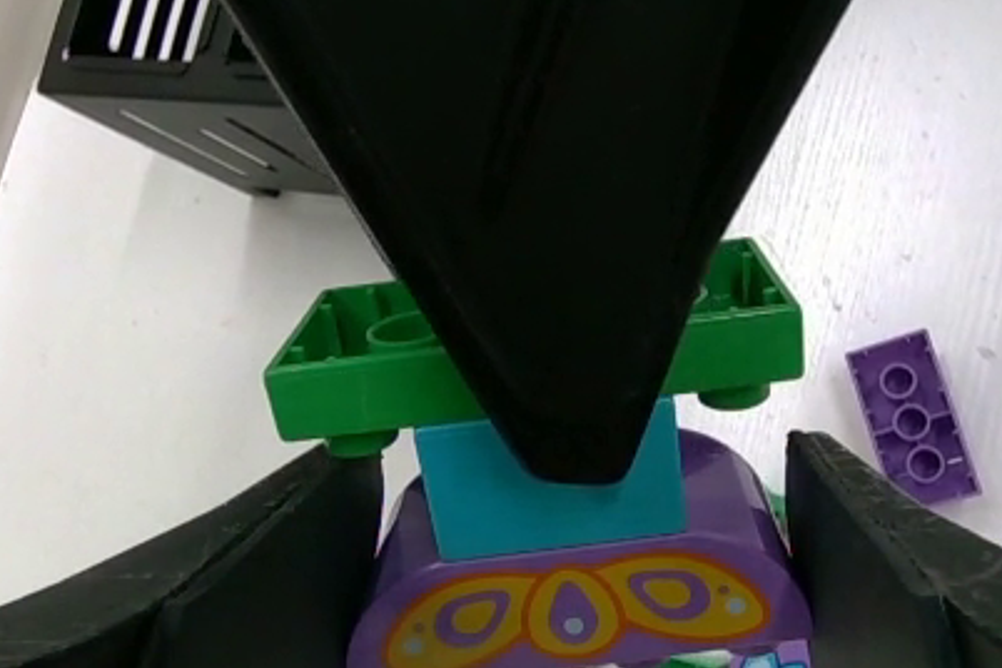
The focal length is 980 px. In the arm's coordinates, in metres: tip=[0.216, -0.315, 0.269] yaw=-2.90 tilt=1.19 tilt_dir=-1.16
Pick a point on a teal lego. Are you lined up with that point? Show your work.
Teal lego: pixel (492, 509)
Spot straight below the gripper: (579, 454)
Offset right in the image: about 0.000 m
Offset up in the image: about -0.010 m
Image right, in the arm's axes = (cos(yaw), sin(yaw)) = (cos(-2.90), sin(-2.90)) = (-0.971, -0.239)
Image up, in the arm's axes = (-sin(yaw), cos(yaw)) = (0.239, -0.971)
Move = offset right * image right + offset up * image up = 0.000 * (-0.971, -0.239) + (-0.010) * (0.239, -0.971) = (-0.002, 0.010) m
Target = tip + move = (0.216, -0.315) + (-0.002, 0.010) = (0.214, -0.305) m
Distance to move = sqrt((-0.002)^2 + 0.010^2) = 0.010 m
Lined up (within 0.02 m)? 0.010 < 0.02, so yes
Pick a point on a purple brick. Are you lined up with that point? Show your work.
Purple brick: pixel (896, 372)
Spot straight below the gripper: (579, 454)
Offset right in the image: about 0.023 m
Offset up in the image: about 0.062 m
Image right, in the arm's axes = (cos(yaw), sin(yaw)) = (cos(-2.90), sin(-2.90)) = (-0.971, -0.239)
Image up, in the arm's axes = (-sin(yaw), cos(yaw)) = (0.239, -0.971)
Move = offset right * image right + offset up * image up = 0.023 * (-0.971, -0.239) + 0.062 * (0.239, -0.971) = (-0.008, -0.066) m
Target = tip + move = (0.216, -0.315) + (-0.008, -0.066) = (0.208, -0.381) m
Distance to move = sqrt((-0.008)^2 + (-0.066)^2) = 0.066 m
Lined up (within 0.02 m)? 0.066 >= 0.02, so no
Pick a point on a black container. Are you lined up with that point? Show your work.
Black container: pixel (158, 23)
Spot straight below the gripper: (579, 454)
Offset right in the image: about -0.279 m
Offset up in the image: about 0.236 m
Image right, in the arm's axes = (cos(yaw), sin(yaw)) = (cos(-2.90), sin(-2.90)) = (-0.971, -0.239)
Image up, in the arm's axes = (-sin(yaw), cos(yaw)) = (0.239, -0.971)
Move = offset right * image right + offset up * image up = -0.279 * (-0.971, -0.239) + 0.236 * (0.239, -0.971) = (0.327, -0.162) m
Target = tip + move = (0.216, -0.315) + (0.327, -0.162) = (0.543, -0.477) m
Distance to move = sqrt(0.327^2 + (-0.162)^2) = 0.365 m
Lined up (within 0.02 m)? 0.365 >= 0.02, so no
